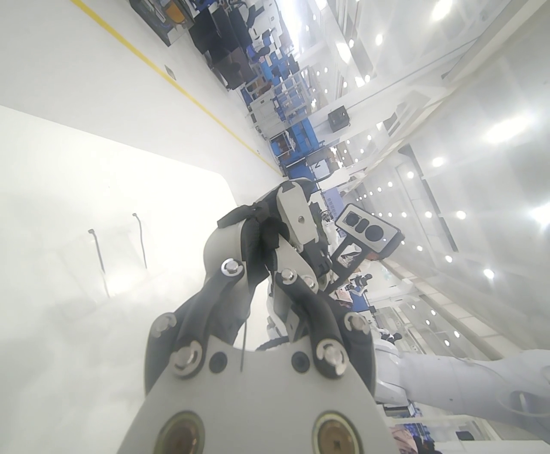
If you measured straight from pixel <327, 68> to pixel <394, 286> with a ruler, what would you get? 22.9 feet
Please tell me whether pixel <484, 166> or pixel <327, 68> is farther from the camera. pixel <327, 68>
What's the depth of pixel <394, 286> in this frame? 21.0 feet
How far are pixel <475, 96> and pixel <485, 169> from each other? 4.5 feet
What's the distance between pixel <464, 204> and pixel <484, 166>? 3.3 feet
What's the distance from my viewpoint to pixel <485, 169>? 12.2 feet
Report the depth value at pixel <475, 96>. 11.5 feet
